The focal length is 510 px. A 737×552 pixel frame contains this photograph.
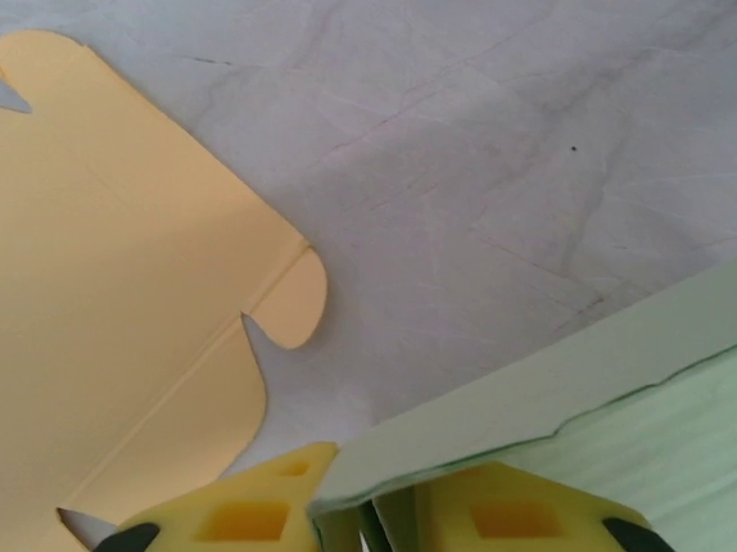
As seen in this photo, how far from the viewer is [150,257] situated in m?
0.214

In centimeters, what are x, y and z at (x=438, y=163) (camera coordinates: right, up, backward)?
(3.0, 4.7, -21.3)

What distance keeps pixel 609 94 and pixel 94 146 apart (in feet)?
0.744

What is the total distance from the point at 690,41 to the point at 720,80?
0.071 ft

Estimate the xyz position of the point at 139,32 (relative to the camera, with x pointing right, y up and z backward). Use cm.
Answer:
(-10.7, 11.4, -23.6)

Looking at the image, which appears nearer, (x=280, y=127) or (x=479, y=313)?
(x=479, y=313)

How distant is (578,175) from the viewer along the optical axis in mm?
207

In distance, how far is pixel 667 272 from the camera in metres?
0.197

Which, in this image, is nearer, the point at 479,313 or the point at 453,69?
the point at 479,313

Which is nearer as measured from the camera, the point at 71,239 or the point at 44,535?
the point at 44,535

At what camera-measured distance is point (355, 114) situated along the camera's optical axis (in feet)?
0.722

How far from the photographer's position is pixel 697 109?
209 millimetres

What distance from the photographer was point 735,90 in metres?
0.209

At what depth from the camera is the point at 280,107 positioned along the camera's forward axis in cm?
22.3

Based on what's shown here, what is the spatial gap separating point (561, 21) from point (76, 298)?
0.242 metres

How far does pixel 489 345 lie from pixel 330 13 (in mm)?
165

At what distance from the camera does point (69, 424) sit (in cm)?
20.3

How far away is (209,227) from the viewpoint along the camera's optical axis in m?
0.214

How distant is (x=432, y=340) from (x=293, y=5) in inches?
6.52

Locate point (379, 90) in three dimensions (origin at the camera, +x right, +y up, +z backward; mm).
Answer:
(5, 81, -221)

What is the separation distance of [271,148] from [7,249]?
124mm
